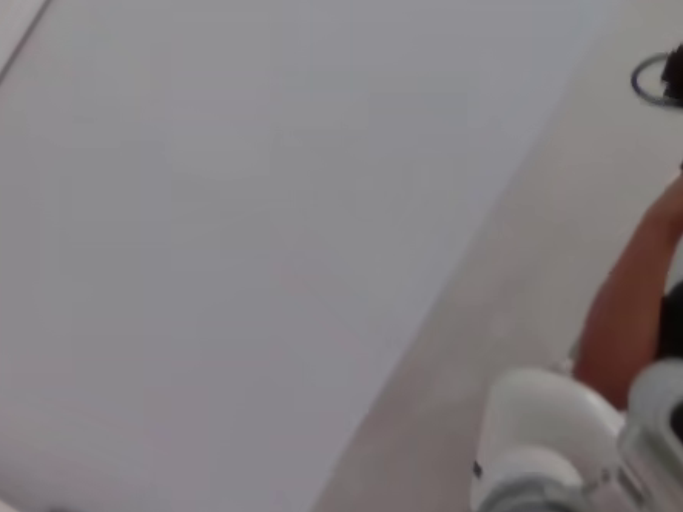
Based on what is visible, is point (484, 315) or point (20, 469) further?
point (484, 315)

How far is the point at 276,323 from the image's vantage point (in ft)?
2.415

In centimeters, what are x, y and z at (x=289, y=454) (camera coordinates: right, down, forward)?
(-4.1, 15.6, 73.9)

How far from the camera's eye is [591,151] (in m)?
1.380

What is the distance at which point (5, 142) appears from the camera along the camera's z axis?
2.355 ft

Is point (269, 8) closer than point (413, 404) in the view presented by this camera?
Yes

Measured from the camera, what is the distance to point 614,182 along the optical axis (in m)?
1.383

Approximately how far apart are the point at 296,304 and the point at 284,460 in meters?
0.123

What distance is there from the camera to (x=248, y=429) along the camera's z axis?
0.736 m

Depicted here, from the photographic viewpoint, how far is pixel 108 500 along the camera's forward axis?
73.1cm

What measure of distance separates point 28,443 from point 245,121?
297 millimetres

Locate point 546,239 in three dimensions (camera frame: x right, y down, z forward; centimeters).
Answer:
(30.1, -2.4, 137.6)

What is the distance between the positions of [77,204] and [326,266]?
195 millimetres

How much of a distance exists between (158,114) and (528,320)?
0.797 meters

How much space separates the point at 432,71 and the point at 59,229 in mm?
312

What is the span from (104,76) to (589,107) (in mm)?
856

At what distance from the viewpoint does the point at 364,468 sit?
4.355 feet

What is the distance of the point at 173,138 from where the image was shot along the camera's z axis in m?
0.726

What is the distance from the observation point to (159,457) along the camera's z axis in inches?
28.84

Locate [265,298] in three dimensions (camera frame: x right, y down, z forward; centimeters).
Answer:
(-5.9, 3.3, 73.5)

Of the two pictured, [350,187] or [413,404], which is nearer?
[350,187]
